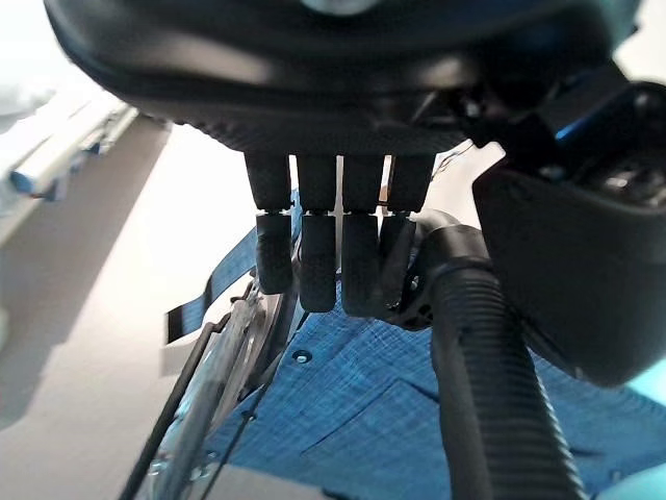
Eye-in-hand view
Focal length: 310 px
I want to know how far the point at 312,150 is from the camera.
Measured from the camera, the point at 312,150 is 0.079 m away.
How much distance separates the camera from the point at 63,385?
The depth of the point at 63,385 is 0.478 m.
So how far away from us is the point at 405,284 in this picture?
The estimated depth of the point at 405,284 from the camera is 0.114 m.
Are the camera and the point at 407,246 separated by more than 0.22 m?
no
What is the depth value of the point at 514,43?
Measured from the camera, the point at 514,43 is 0.047 m away.
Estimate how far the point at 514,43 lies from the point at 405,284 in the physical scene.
The distance from the point at 405,284 to the point at 514,43 is 0.079 m.
